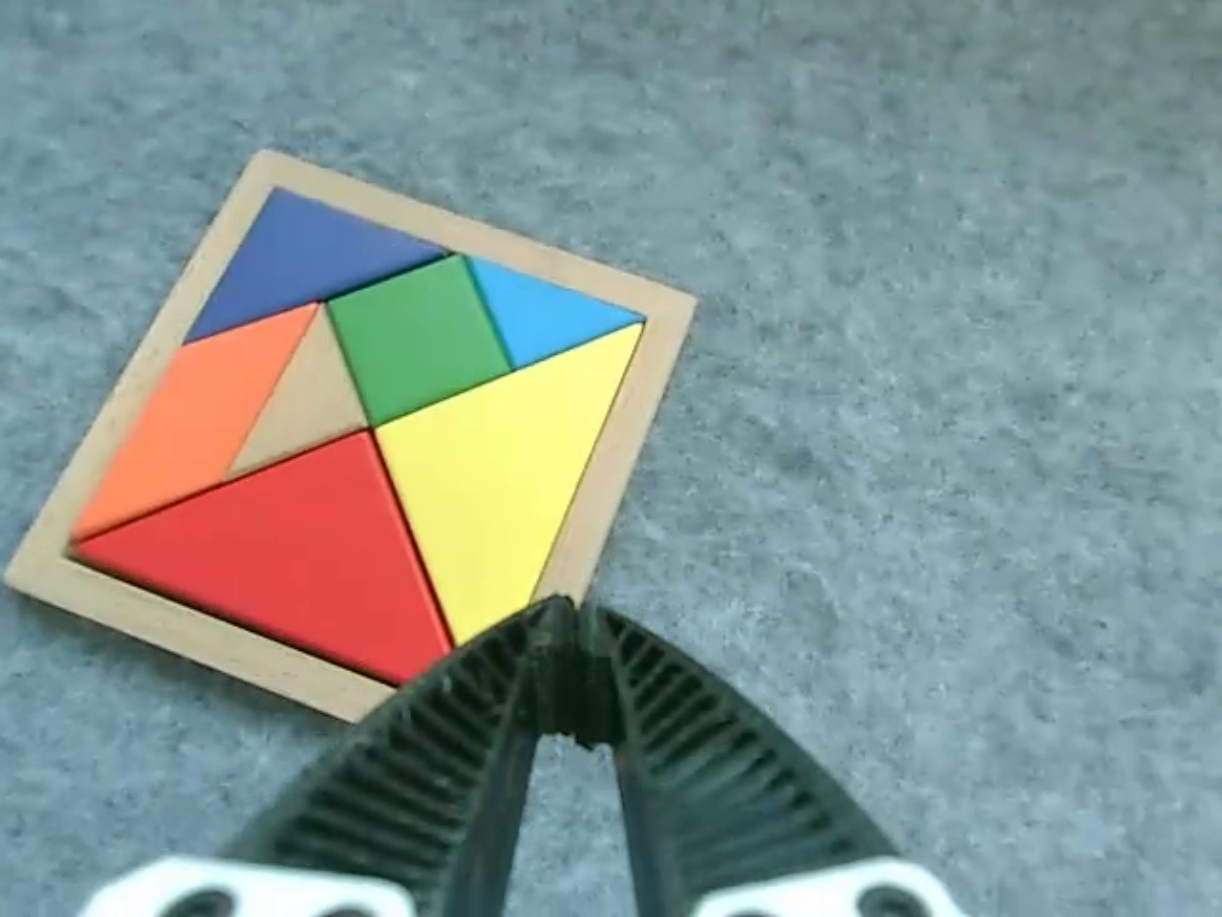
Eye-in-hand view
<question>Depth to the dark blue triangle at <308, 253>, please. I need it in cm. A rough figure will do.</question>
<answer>Looking through the camera, the dark blue triangle at <308, 253> is about 21cm away.</answer>
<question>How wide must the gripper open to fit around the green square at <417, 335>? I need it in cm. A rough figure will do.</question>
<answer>In reality, the green square at <417, 335> is 3cm wide.</answer>
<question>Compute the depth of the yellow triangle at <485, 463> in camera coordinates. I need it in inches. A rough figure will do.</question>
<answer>The range from the camera to the yellow triangle at <485, 463> is 8in.</answer>
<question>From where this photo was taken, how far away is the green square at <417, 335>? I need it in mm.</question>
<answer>Along the camera's viewing axis, the green square at <417, 335> is 208mm out.</answer>
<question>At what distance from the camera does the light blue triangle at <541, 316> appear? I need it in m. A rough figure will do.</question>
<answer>Seen from the camera, the light blue triangle at <541, 316> lies at a depth of 0.21m.</answer>
